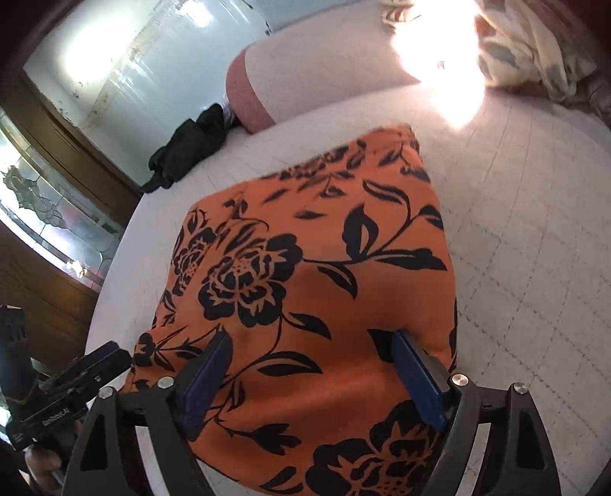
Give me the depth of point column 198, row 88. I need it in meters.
0.677 m
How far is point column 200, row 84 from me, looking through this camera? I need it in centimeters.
66.1 cm
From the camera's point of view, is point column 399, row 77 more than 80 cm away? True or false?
false
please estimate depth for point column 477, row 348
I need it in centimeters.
14.1 cm
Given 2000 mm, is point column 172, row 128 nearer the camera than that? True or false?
true
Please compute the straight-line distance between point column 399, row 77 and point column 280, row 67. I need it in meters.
0.281 m
